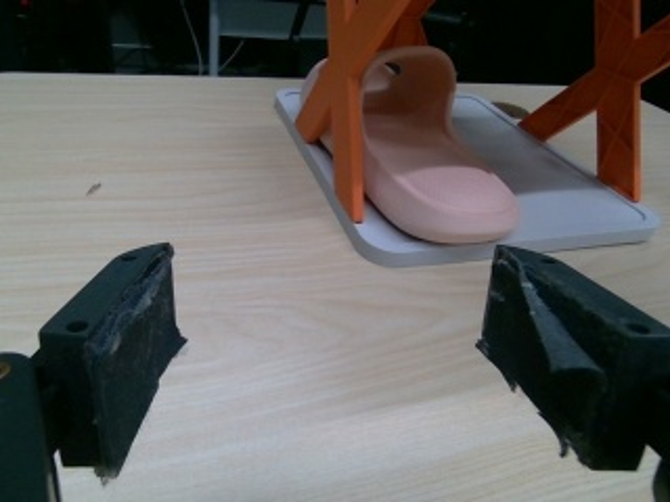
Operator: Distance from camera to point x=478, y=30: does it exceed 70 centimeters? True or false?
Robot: true
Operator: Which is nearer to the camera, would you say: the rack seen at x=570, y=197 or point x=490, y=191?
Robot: point x=490, y=191
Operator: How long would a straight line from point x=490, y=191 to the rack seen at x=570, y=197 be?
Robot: around 11.4 centimeters
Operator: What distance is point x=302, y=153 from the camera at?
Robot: around 37.8 centimeters
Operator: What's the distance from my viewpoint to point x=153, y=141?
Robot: around 35.8 centimeters
